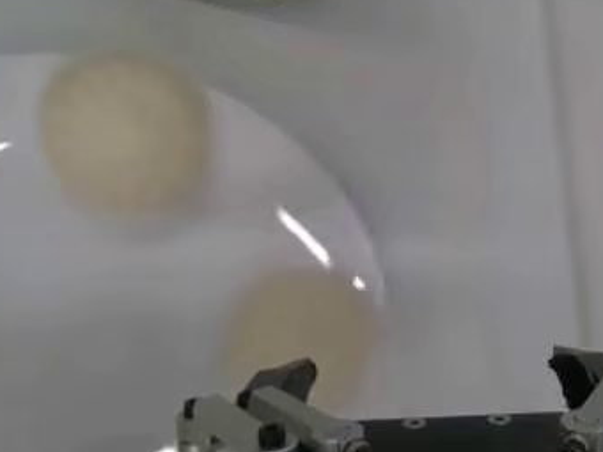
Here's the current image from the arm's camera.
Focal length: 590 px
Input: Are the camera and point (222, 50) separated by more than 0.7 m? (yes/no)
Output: No
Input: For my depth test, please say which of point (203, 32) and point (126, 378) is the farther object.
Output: point (203, 32)
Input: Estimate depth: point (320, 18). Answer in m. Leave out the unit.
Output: 0.420
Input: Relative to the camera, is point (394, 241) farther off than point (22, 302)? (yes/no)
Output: Yes
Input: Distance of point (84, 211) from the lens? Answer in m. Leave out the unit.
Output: 0.328
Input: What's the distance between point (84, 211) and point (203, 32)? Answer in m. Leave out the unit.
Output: 0.135
